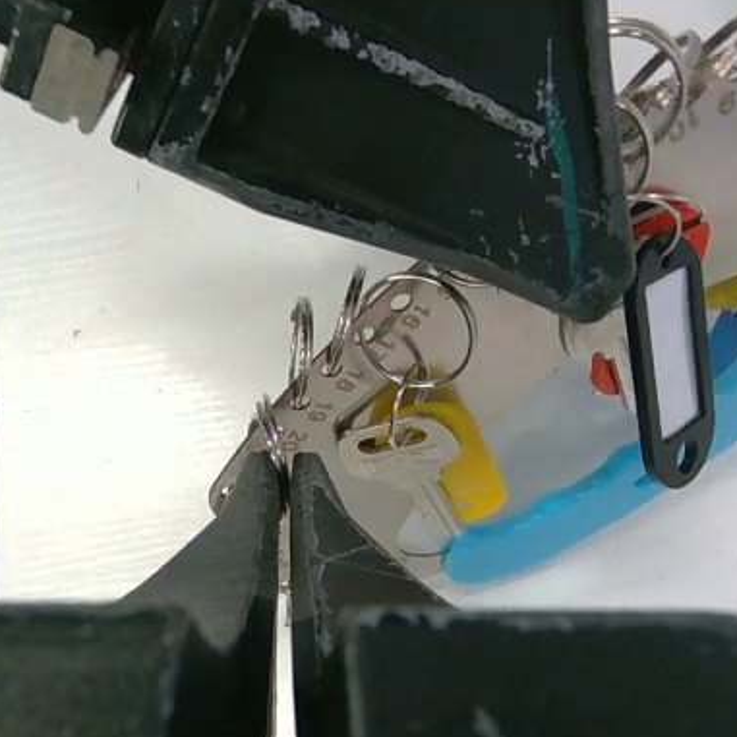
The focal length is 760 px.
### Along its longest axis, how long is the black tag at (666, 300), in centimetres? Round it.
~5 centimetres.

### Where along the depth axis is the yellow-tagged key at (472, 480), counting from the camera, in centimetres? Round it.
~17 centimetres.

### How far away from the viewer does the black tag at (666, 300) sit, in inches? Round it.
~5 inches.

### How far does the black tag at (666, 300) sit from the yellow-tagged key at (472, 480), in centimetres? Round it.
~6 centimetres.

